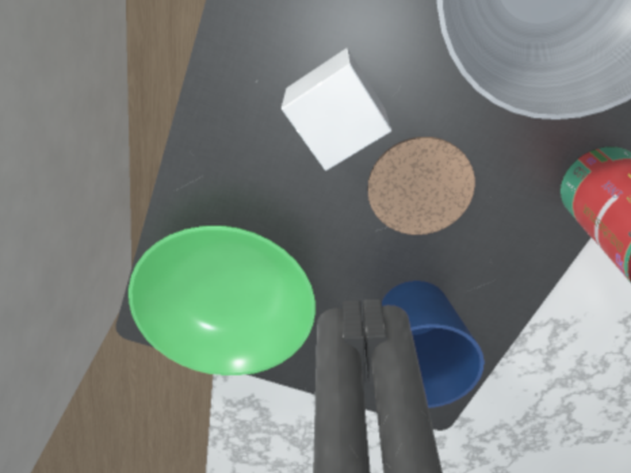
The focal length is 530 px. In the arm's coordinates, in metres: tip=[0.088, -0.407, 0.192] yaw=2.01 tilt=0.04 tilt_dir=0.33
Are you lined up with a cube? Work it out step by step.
Cube: pixel (336, 110)
Spot straight below the gripper: (344, 112)
Offset right in the image: about -0.005 m
Offset up in the image: about 0.001 m
Image right, in the arm's axes = (cos(yaw), sin(yaw)) = (cos(2.01), sin(2.01)) = (-0.425, 0.905)
Image up, in the arm's axes = (-sin(yaw), cos(yaw)) = (-0.905, -0.425)
Move = offset right * image right + offset up * image up = -0.005 * (-0.425, 0.905) + 0.001 * (-0.905, -0.425) = (0.001, -0.005) m
Goal = tip + move = (0.088, -0.407) + (0.001, -0.005) = (0.089, -0.412) m
Distance to move = sqrt(0.001^2 + (-0.005)^2) = 0.005 m
Lined up (within 0.02 m)? 0.005 < 0.02, so yes
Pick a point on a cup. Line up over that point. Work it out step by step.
Cup: pixel (439, 347)
Spot straight below the gripper: (344, 112)
Offset right in the image: about 0.076 m
Offset up in the image: about -0.240 m
Image right, in the arm's axes = (cos(yaw), sin(yaw)) = (cos(2.01), sin(2.01)) = (-0.425, 0.905)
Image up, in the arm's axes = (-sin(yaw), cos(yaw)) = (-0.905, -0.425)
Move = offset right * image right + offset up * image up = 0.076 * (-0.425, 0.905) + (-0.240) * (-0.905, -0.425) = (0.185, 0.171) m
Goal = tip + move = (0.088, -0.407) + (0.185, 0.171) = (0.273, -0.236) m
Distance to move = sqrt(0.185^2 + 0.171^2) = 0.252 m
Lined up before the move (within 0.02 m)? 0.252 >= 0.02, so no
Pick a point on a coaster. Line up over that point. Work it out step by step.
Coaster: pixel (420, 184)
Spot straight below the gripper: (344, 112)
Offset right in the image: about 0.061 m
Offset up in the image: about -0.083 m
Image right, in the arm's axes = (cos(yaw), sin(yaw)) = (cos(2.01), sin(2.01)) = (-0.425, 0.905)
Image up, in the arm's axes = (-sin(yaw), cos(yaw)) = (-0.905, -0.425)
Move = offset right * image right + offset up * image up = 0.061 * (-0.425, 0.905) + (-0.083) * (-0.905, -0.425) = (0.049, 0.090) m
Goal = tip + move = (0.088, -0.407) + (0.049, 0.090) = (0.137, -0.317) m
Distance to move = sqrt(0.049^2 + 0.090^2) = 0.102 m
Lined up before the move (within 0.02 m)? 0.102 >= 0.02, so no
